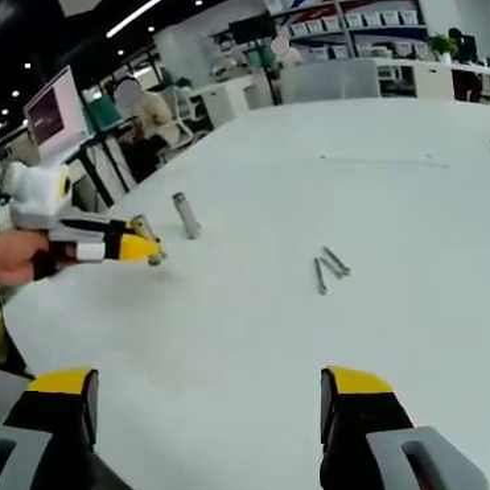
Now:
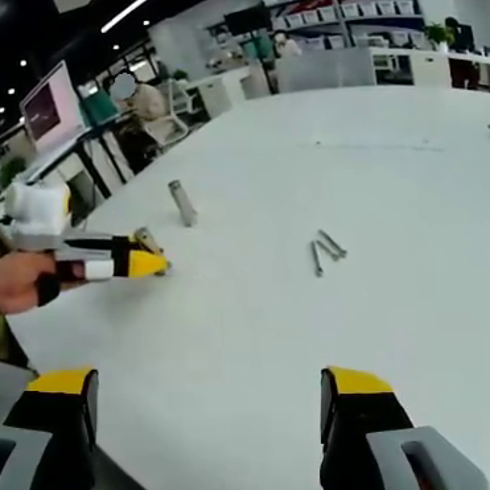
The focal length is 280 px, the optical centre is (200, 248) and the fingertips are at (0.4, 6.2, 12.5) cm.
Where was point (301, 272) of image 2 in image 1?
[304, 289]
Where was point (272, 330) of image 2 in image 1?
[275, 345]
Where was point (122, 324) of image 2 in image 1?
[122, 326]
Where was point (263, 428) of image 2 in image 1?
[262, 437]
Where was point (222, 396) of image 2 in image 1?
[222, 407]
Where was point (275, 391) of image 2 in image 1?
[275, 402]
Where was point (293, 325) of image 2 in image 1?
[296, 341]
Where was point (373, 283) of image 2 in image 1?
[375, 300]
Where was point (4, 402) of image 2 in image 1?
[3, 405]
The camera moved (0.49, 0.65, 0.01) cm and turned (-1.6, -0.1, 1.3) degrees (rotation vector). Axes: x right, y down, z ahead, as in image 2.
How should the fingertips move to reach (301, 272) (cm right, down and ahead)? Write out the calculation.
Match in image 1: (304, 289)
Lens distortion: small
With the camera's turn undone = (304, 289) rotated by (1.6, 0.1, -1.3) degrees = (305, 279)
Parallax in y = 279 - 272 = 7 px, too small to triangulate
Estimated depth: about 27.1 cm
Right of the camera: about 10.2 cm
Down from the camera: about 2.4 cm
From the fingertips = (right, down, depth) - fingertips = (10.2, 2.4, 27.1) - (0.4, 6.2, 12.5) = (9.8, -3.8, 14.6) cm
Between the fingers? no
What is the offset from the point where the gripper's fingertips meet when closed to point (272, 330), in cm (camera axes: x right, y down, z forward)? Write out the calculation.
Match in image 1: (275, 345)
Lens distortion: small
With the camera's turn undone = (275, 345) rotated by (1.6, 0.1, -1.3) degrees = (277, 335)
Parallax in x = 277 - 272 = 5 px, too small to triangulate
Estimated depth: about 23.3 cm
Right of the camera: about 6.3 cm
Down from the camera: about 7.2 cm
From the fingertips = (right, down, depth) - fingertips = (6.3, 7.2, 23.3) - (0.4, 6.2, 12.5) = (5.9, 1.0, 10.8) cm
Between the fingers? no
